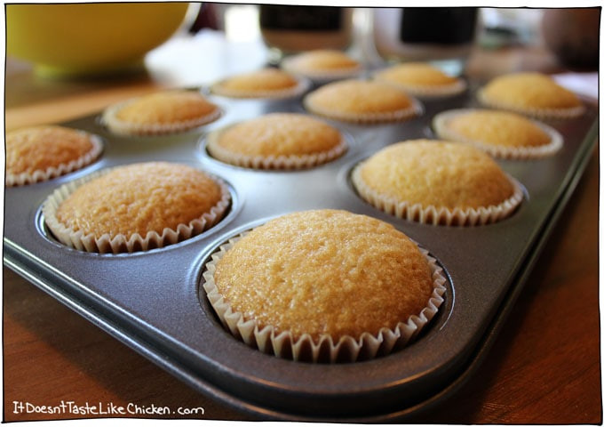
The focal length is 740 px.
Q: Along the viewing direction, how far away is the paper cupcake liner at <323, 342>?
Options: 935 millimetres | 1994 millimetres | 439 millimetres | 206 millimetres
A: 206 millimetres
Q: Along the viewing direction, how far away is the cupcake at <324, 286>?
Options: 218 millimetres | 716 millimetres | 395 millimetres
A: 218 millimetres
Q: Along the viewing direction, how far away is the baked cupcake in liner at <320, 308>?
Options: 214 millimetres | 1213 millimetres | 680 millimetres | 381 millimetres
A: 214 millimetres
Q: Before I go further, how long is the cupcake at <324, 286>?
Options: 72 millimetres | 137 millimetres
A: 72 millimetres
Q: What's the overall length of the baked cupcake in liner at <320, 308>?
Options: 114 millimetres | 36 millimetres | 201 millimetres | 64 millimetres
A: 64 millimetres
